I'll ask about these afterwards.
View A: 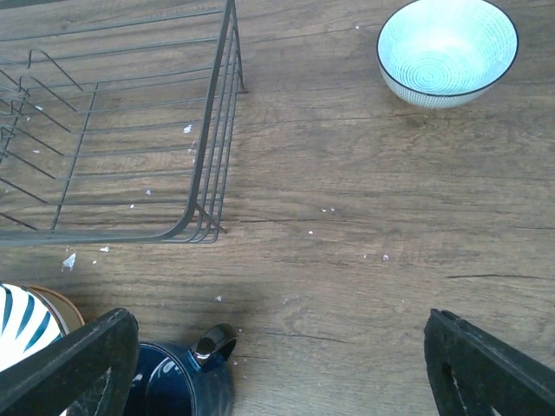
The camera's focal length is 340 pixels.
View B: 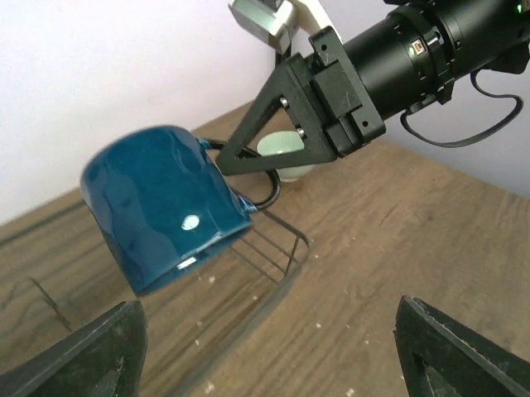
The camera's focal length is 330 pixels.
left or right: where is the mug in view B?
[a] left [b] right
[a] left
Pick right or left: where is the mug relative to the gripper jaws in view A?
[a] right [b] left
[b] left
